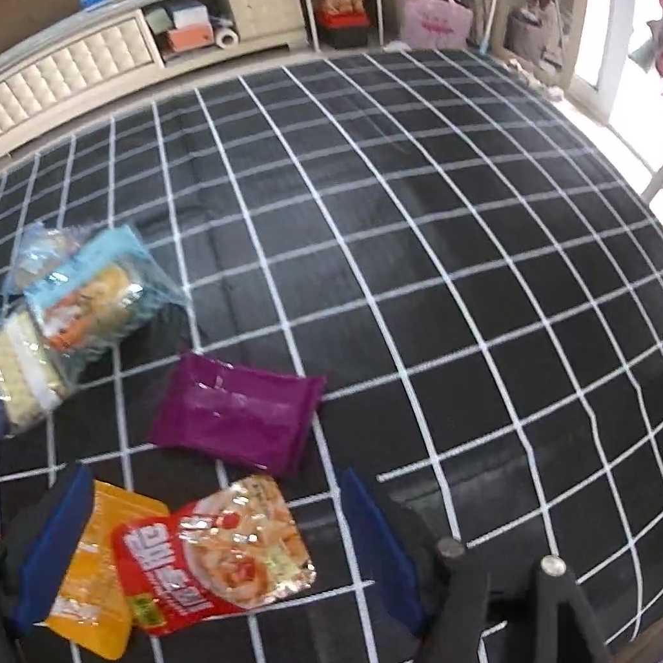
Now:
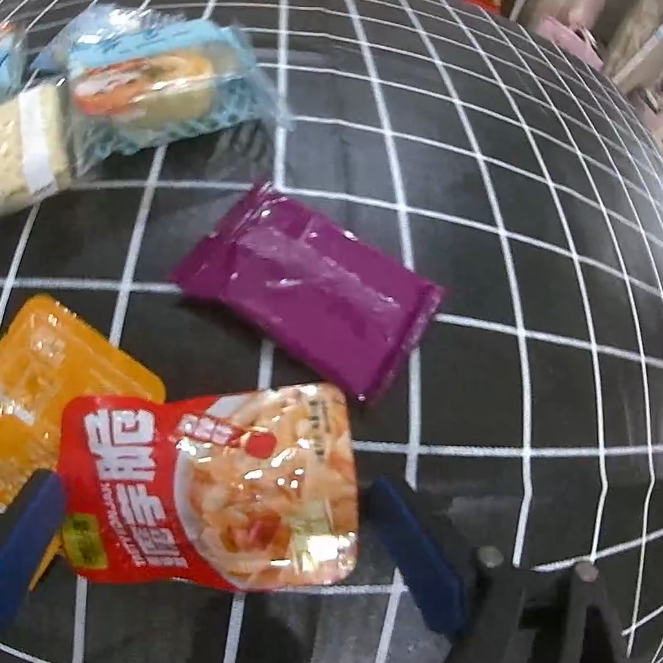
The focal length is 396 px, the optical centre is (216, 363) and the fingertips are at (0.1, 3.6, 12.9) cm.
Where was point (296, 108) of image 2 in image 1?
[193, 275]
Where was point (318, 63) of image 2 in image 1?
[201, 220]
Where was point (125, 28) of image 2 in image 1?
[56, 247]
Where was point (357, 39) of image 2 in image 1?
[226, 175]
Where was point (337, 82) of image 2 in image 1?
[218, 233]
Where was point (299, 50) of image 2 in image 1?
[184, 212]
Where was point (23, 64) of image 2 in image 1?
out of view
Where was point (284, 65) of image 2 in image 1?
[177, 235]
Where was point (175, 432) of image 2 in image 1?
[179, 529]
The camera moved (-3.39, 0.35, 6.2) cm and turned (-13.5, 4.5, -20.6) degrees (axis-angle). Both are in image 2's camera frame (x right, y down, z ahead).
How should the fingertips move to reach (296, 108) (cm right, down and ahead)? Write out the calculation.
Match in image 1: (193, 275)
Lens distortion: too large to triangulate
Depth ≈ 13.5 cm
Right of the camera ≈ 3.3 cm
Down from the camera ≈ -10.4 cm
Offset = (right, down, depth) − fingertips = (3.3, -10.4, 13.5) − (0.1, 3.6, 12.9) = (3.2, -14.0, 0.6) cm
Between the fingers? no
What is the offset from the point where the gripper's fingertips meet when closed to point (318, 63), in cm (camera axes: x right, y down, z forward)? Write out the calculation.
Match in image 1: (201, 220)
Lens distortion: too large to triangulate
Depth ≈ 14.5 cm
Right of the camera ≈ 4.9 cm
Down from the camera ≈ -14.4 cm
Offset = (right, down, depth) − fingertips = (4.9, -14.4, 14.5) − (0.1, 3.6, 12.9) = (4.8, -18.0, 1.6) cm
Between the fingers? no
